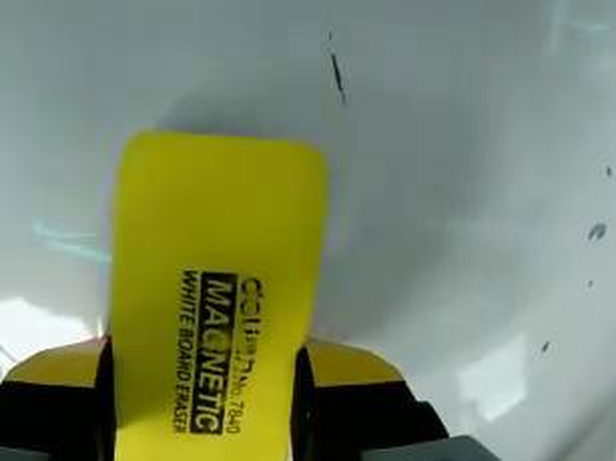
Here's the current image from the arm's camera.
Query: At what distance from the camera does the point at <15, 163> appear? [cm]
Result: Roughly 10.4 cm
Query: At what distance from the camera does the eraser near <211, 293> appear? [cm]
Result: Roughly 9.6 cm
Query: At what distance from the camera does the point at <217, 251> appear? [cm]
Result: Roughly 9.5 cm
Query: At what distance from the camera does the point at <101, 153> appear? [cm]
Result: Roughly 11.0 cm
Query: At what distance from the camera does the point at <267, 207> appear? [cm]
Result: Roughly 9.9 cm
Query: At what distance from the camera does the point at <35, 321> appear? [cm]
Result: Roughly 11.0 cm
Query: From the viewpoint of this shot, is the point at <396, 145> under 20 cm away? Reply YES or NO.
Result: YES
Query: Camera-to-point at <259, 381> range? [cm]
Result: Roughly 10.2 cm
